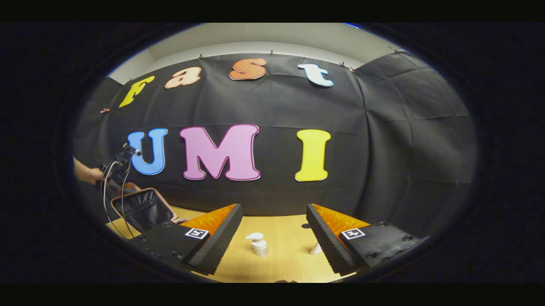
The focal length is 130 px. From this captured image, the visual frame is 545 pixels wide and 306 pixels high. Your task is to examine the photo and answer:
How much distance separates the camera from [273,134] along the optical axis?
1.769 ft

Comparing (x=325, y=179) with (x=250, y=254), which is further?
(x=325, y=179)

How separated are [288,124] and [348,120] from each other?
341 millimetres

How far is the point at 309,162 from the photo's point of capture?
570mm

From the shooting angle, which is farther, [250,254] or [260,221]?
[260,221]

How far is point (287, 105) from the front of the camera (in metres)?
0.523

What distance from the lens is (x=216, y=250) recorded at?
0.200 ft

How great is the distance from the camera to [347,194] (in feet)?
2.066

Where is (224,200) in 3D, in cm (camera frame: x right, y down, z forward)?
(-24.0, 21.2, 58.5)

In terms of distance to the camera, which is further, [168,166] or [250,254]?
[168,166]

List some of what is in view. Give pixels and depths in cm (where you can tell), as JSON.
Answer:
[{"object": "white pump bottle", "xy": [257, 246], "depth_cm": 31.5}, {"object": "lid", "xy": [142, 208]}, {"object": "wooden table", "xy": [280, 232], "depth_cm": 52.5}, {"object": "white tube", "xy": [316, 248], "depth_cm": 33.6}]

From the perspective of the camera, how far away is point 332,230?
3.13 inches

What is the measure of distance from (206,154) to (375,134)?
90.6cm

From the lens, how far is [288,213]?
2.068 feet

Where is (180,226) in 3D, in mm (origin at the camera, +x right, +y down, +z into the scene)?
(-73, 57, 67)

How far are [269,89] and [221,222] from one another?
60.8 cm

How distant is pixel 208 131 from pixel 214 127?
37 mm

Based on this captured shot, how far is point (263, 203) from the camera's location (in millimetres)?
603
